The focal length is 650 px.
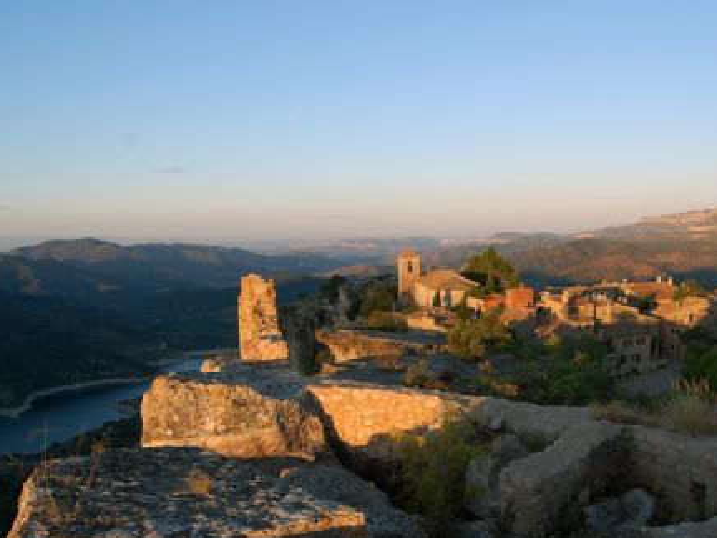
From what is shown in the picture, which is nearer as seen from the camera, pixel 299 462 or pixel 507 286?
pixel 299 462

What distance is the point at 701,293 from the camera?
4635 centimetres

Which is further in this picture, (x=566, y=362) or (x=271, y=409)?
(x=566, y=362)

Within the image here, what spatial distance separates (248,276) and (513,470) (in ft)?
35.6

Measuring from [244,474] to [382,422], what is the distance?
4.16 metres

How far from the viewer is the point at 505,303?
3638 cm

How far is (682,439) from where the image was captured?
21.6 feet

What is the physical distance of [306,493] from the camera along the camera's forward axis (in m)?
3.98

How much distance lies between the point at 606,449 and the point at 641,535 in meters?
2.06

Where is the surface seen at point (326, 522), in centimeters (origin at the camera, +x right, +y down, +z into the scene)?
(-18, 141, 364)

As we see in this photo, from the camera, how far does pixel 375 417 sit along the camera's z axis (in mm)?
8243

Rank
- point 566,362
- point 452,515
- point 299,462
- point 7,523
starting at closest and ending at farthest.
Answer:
point 452,515 < point 299,462 < point 566,362 < point 7,523

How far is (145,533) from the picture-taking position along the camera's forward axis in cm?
320

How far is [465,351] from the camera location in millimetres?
18314

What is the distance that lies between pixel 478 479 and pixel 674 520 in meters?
1.94

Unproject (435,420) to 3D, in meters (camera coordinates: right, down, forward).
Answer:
(0.95, 1.88, 8.00)

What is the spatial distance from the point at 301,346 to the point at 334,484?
14.8 metres

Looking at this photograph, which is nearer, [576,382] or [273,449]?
[273,449]

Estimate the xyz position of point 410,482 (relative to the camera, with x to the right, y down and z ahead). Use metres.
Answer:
(0.59, 2.38, 7.23)

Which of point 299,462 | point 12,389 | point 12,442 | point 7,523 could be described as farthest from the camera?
point 12,389

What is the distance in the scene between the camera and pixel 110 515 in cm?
336

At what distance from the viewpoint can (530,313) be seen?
111 feet

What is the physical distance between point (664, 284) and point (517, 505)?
183 ft
